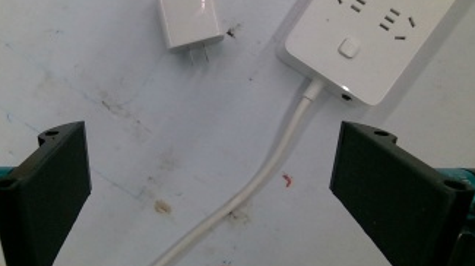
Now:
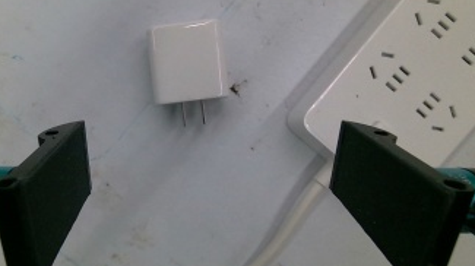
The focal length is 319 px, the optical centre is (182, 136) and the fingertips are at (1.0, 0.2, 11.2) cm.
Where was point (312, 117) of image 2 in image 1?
[292, 42]
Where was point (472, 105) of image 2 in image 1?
[429, 14]
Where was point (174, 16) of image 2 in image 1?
out of view
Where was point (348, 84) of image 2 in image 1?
[319, 11]
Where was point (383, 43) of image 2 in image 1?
out of view
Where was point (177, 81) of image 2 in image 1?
[182, 28]
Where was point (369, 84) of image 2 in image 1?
[336, 8]
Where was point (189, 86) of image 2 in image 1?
[192, 31]
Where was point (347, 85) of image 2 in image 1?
[318, 12]
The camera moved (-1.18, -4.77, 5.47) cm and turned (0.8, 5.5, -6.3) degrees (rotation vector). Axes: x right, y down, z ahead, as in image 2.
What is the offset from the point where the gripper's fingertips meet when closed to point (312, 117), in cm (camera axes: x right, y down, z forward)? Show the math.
Match in image 1: (292, 42)
Lens distortion: small
With the camera's turn undone = (292, 42) rotated by (-0.8, -5.5, 6.3) degrees = (267, 60)
Parallax in y = 60 − 117 = -57 px
Pixels from centre = 60 − 136 = -76 px
Depth = (focal length × move down − pixels from centre × move ahead) ÷ parallax = (319 × (-4.77) − (-76) × 5.47) ÷ (-57) = (-1521.63 − (-415.72)) ÷ (-57) = -1105.91 ÷ (-57) = 19.4 cm
Right of the camera = (x − centre x) × depth ÷ focal length = (312 − 182) × 19.4 ÷ 319 = 7.9 cm
Down from the camera = (y − centre y) × depth ÷ focal length = (117 − 136) × 19.4 ÷ 319 = -1.2 cm
Offset = (right, down, depth) − fingertips = (7.9, -1.2, 19.4) − (1.0, 0.2, 11.2) = (6.9, -1.4, 8.2) cm
Between the fingers? no
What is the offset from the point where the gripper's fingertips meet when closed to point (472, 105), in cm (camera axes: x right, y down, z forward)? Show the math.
Match in image 1: (429, 14)
Lens distortion: small
With the camera's turn undone = (429, 14) rotated by (-0.8, -5.5, 6.3) degrees = (393, 51)
Parallax in x = 393 − 472 = -79 px
Pixels from centre = 393 − 182 = 211 px
Depth = (focal length × move right − pixels from centre × move ahead) ÷ parallax = (319 × (-1.18) − 211 × 5.47) ÷ (-79) = (-376.42 − 1154.17) ÷ (-79) = -1530.59 ÷ (-79) = 19.4 cm
Right of the camera ≈ 17.9 cm
Down from the camera ≈ -1.9 cm
Offset = (right, down, depth) − fingertips = (17.9, -1.9, 19.4) − (1.0, 0.2, 11.2) = (16.9, -2.1, 8.2) cm
Between the fingers? no
